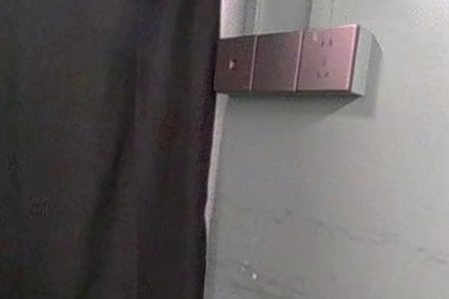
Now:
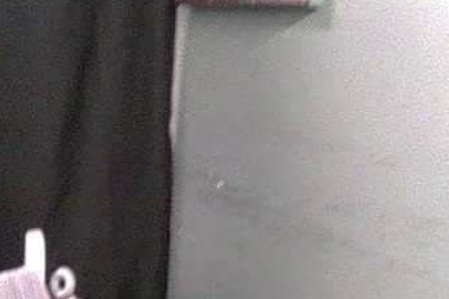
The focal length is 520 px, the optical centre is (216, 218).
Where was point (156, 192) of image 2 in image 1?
[186, 282]
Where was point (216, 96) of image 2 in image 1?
[253, 184]
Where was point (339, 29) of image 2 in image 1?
[382, 117]
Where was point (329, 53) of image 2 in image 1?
[373, 141]
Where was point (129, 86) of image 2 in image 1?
[164, 171]
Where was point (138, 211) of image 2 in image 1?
out of view
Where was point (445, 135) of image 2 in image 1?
out of view
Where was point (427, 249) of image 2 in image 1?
out of view
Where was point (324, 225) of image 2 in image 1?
out of view
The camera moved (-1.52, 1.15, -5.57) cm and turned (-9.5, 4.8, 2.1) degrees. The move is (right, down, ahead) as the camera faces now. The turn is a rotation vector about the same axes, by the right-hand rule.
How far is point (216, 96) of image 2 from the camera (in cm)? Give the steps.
Same point in image 1: (253, 184)
Lens distortion: small
Without the rotation = (253, 184) rotated by (9.5, -4.8, -2.1) degrees = (207, 95)
Shift in x = 207 - 216 = -9 px, too small to triangulate
Depth by eye ≈ 89.9 cm
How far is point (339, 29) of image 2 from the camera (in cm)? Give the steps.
Same point in image 1: (382, 117)
Lens distortion: small
Without the rotation = (382, 117) rotated by (9.5, -4.8, -2.1) degrees = (336, 22)
Shift in y = 22 - 29 = -7 px, too small to triangulate
Depth by eye ≈ 73.6 cm
